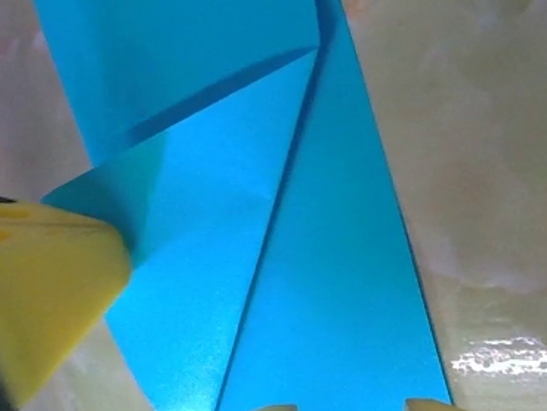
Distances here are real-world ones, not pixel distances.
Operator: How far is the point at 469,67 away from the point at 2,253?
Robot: 9.8 centimetres
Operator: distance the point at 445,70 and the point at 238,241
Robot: 6.5 centimetres
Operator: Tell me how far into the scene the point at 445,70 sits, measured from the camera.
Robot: 9.6 centimetres
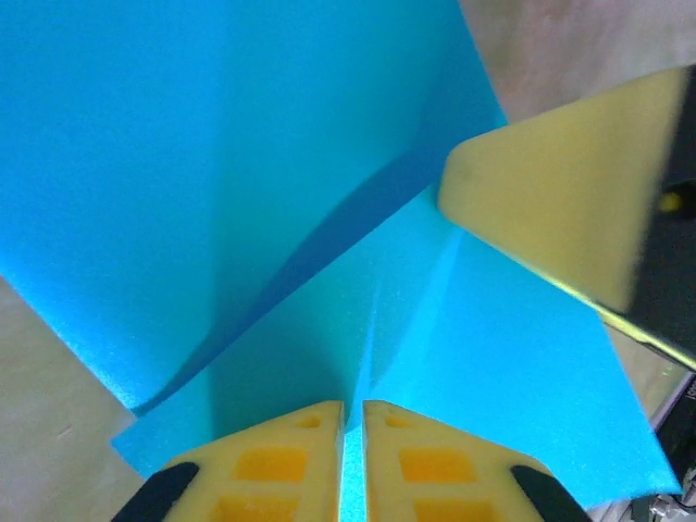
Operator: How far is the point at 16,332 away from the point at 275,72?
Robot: 5.7 centimetres
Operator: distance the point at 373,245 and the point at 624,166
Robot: 4.8 centimetres
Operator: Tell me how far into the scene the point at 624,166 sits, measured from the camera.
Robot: 6.2 centimetres
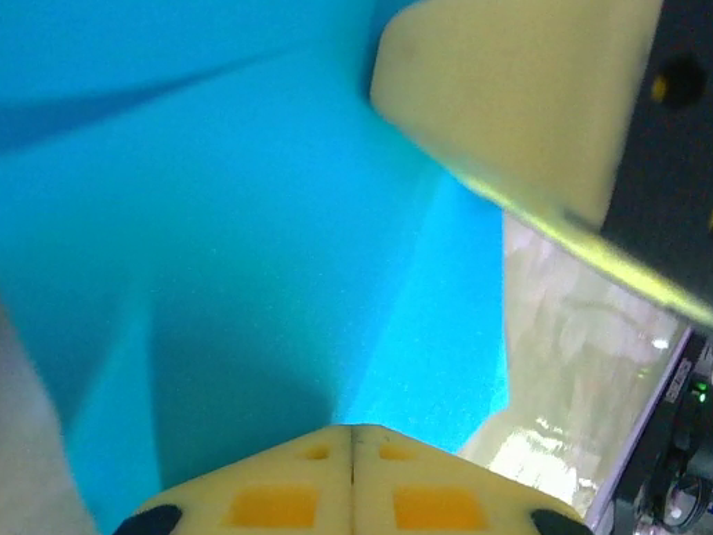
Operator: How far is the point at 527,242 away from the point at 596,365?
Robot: 10.0 centimetres
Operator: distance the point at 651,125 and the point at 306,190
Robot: 4.5 centimetres
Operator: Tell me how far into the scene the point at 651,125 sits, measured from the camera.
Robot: 6.1 centimetres
